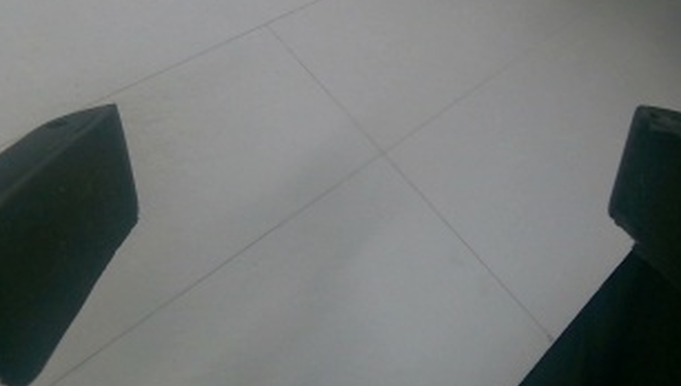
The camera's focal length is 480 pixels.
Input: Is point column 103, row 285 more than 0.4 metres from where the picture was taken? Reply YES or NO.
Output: NO
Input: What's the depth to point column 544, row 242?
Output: ~0.223 metres
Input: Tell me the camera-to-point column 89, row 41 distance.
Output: ~0.222 metres
